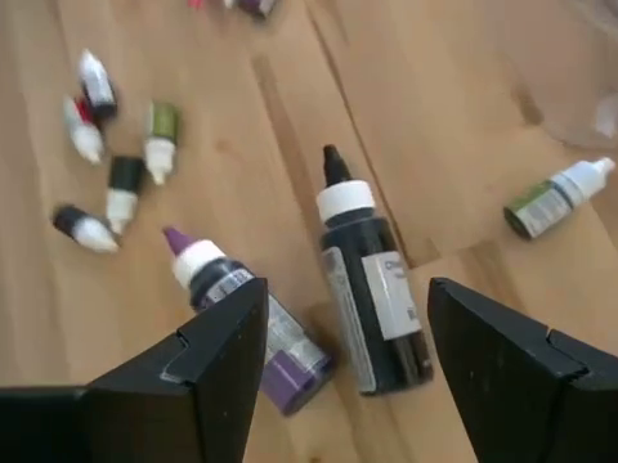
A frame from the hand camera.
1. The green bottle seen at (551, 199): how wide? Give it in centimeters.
Approx. 1.7cm.
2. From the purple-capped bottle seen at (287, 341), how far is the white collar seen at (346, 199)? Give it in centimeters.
Approx. 7.4cm.
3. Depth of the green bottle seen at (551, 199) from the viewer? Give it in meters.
Approx. 0.180m.
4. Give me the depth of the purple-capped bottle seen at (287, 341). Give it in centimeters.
Approx. 20.4cm.
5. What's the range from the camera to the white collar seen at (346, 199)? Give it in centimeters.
Approx. 19.6cm.
